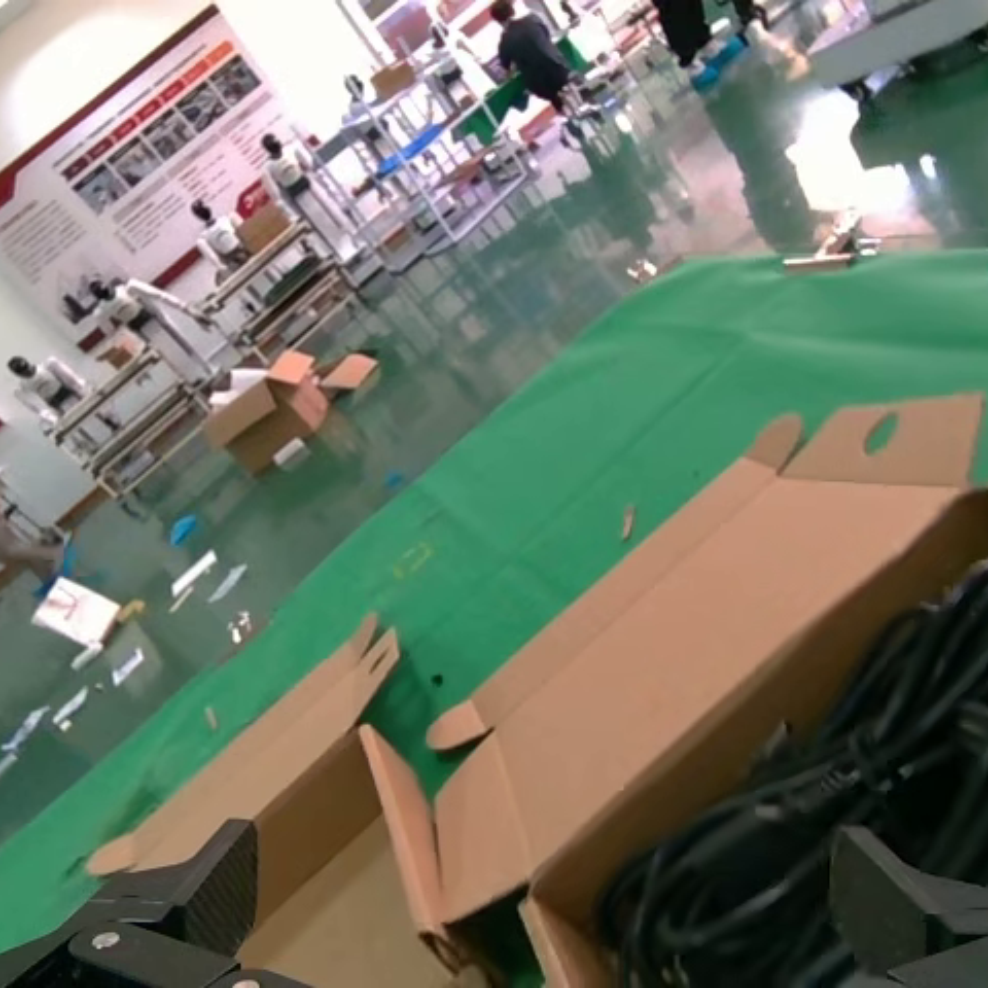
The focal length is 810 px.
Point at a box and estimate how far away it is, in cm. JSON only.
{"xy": [618, 725], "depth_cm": 36.9}
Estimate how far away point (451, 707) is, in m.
0.533
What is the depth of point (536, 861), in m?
0.321
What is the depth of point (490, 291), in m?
4.791
